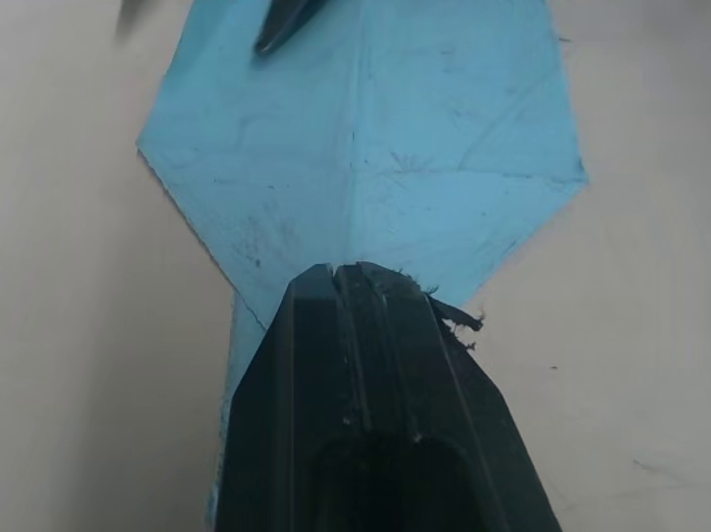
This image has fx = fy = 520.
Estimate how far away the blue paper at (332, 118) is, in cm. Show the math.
Real size ≈ 10.1 cm
Edge pixels: (162, 180), (555, 38)
Size in the image = √((555 - 162)² + (180 - 38)²) = 418 px
Depth = focal length × real size / size in the image = 520 × 10.1 / 418 = 12.6 cm
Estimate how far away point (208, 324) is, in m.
0.10
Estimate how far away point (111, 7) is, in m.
0.14
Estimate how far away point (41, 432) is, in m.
0.09
